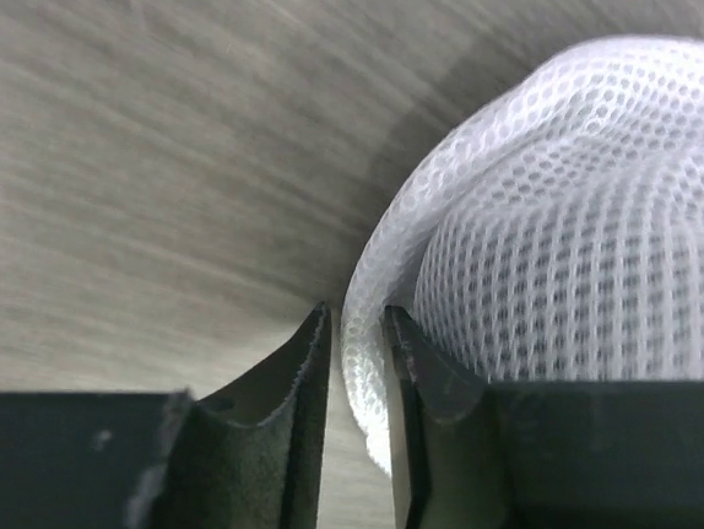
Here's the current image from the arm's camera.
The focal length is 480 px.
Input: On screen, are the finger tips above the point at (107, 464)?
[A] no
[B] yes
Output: B
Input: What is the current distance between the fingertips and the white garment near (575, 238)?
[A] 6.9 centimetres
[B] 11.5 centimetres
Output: A
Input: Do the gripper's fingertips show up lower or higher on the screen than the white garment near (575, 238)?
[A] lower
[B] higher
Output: A
